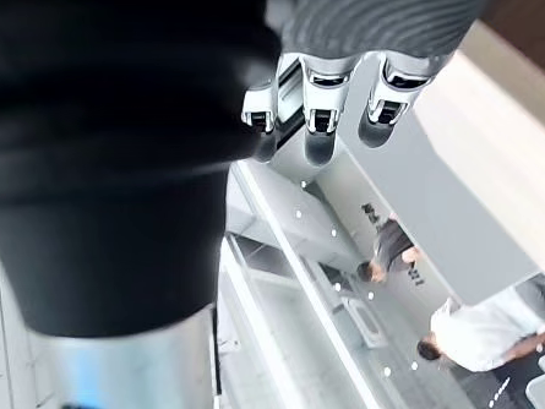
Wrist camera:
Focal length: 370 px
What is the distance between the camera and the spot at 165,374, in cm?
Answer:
7.0 centimeters
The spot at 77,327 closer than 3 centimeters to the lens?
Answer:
no
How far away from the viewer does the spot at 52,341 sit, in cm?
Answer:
6.9 centimeters
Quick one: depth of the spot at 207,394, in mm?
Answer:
84 millimeters
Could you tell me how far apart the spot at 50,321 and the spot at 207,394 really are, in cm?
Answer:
4.1 centimeters
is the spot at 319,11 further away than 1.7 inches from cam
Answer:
yes
